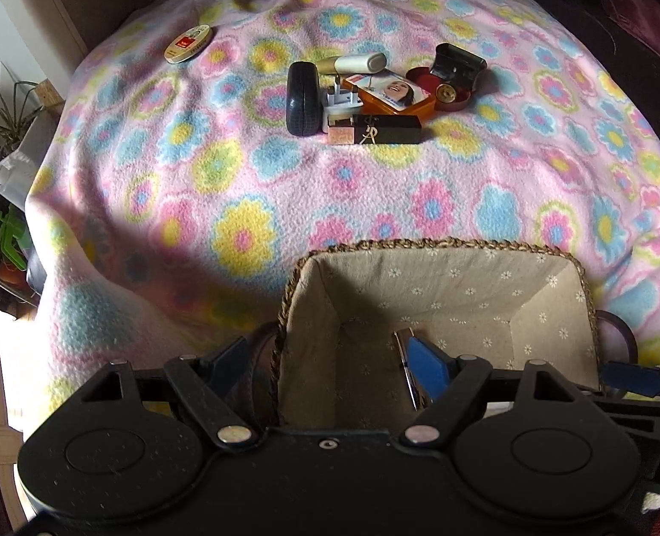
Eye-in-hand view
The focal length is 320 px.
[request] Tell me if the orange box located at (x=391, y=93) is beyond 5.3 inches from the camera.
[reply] yes
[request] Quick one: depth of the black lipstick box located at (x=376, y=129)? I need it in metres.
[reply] 0.242 metres
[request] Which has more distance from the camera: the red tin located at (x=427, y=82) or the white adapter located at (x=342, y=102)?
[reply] the red tin
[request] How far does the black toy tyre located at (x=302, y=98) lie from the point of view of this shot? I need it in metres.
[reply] 0.233 metres
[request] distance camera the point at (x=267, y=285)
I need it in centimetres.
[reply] 25.0 centimetres
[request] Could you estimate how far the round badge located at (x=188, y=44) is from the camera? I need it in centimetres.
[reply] 31.1 centimetres
